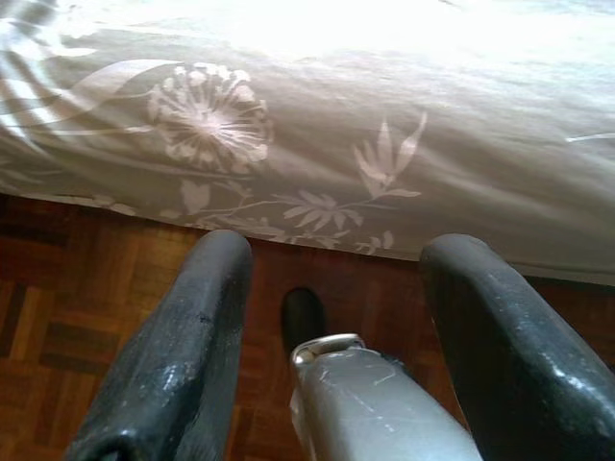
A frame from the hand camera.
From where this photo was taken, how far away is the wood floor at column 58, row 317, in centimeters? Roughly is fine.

Close to 68 cm.

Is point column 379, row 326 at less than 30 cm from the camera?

no

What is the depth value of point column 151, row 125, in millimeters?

The camera is 290 mm from point column 151, row 125.

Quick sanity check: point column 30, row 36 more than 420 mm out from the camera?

no

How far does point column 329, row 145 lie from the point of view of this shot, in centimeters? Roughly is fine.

Approximately 29 cm.

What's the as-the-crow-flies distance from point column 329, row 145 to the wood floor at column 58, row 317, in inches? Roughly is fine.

It comes to 25 in.

